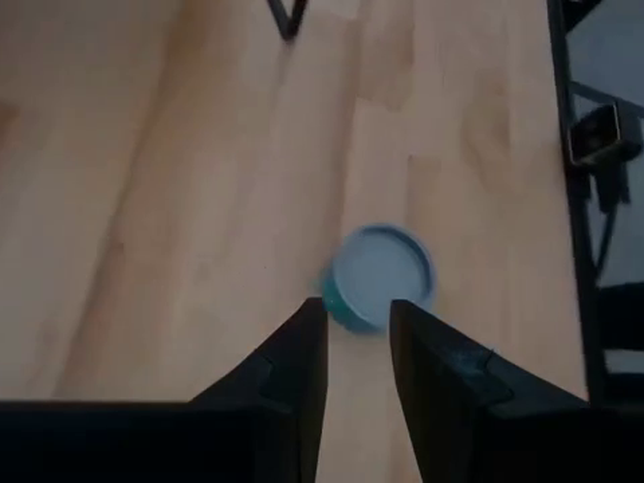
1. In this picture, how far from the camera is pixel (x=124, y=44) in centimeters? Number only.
29.5
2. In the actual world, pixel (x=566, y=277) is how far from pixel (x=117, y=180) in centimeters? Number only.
33.1
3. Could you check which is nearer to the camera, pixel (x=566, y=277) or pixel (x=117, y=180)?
pixel (x=117, y=180)
